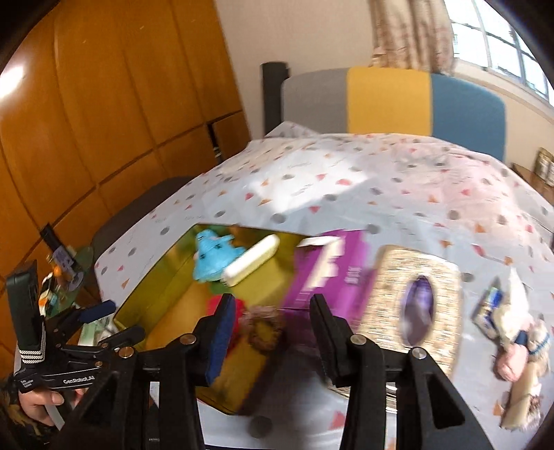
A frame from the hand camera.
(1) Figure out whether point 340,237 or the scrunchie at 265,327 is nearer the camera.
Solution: point 340,237
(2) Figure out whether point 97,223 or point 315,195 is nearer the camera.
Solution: point 315,195
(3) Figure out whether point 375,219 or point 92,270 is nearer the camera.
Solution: point 375,219
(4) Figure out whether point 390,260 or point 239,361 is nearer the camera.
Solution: point 390,260
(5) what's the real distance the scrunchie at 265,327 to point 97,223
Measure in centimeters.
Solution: 103.4 cm
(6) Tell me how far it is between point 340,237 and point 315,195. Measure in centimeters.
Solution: 32.9 cm
